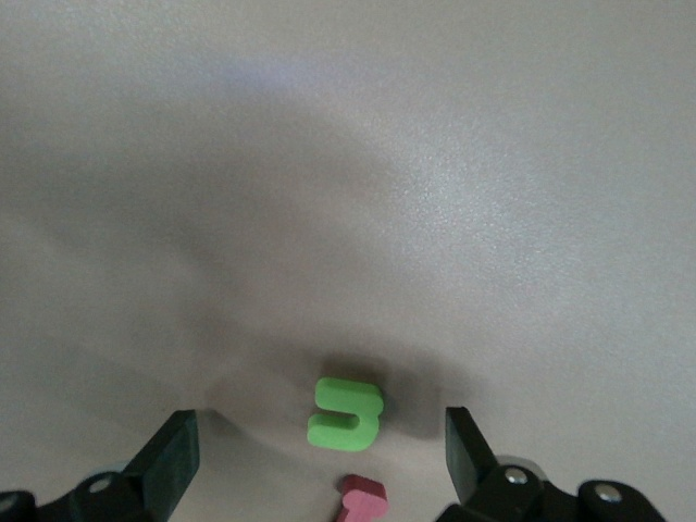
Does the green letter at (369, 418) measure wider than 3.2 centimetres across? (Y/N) N
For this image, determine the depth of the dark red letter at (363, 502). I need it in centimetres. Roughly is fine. About 15 centimetres from the camera.
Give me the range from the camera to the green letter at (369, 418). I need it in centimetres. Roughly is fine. Its depth is about 15 centimetres.
